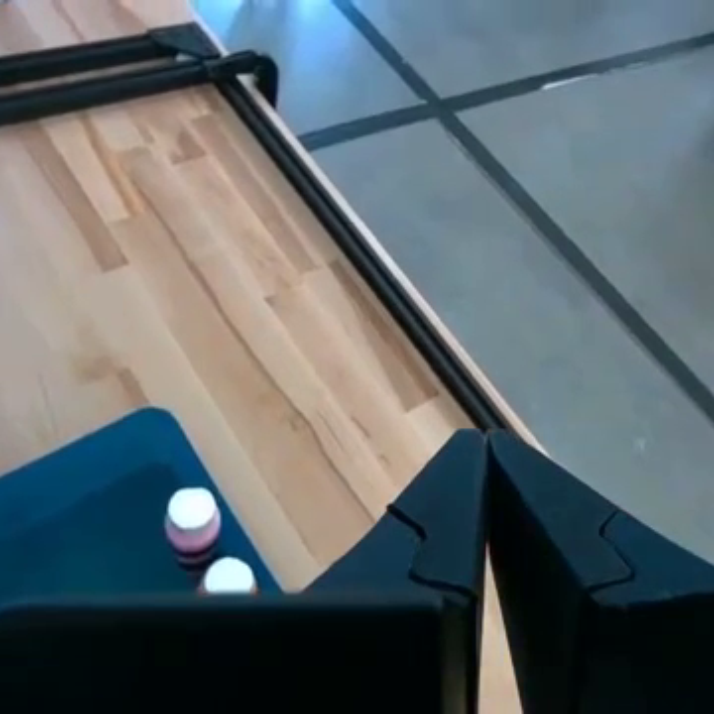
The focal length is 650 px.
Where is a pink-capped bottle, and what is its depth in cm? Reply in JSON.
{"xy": [191, 526], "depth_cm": 38.8}
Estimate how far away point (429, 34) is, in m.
2.47
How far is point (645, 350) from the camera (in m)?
1.91
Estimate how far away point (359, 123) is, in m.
2.10
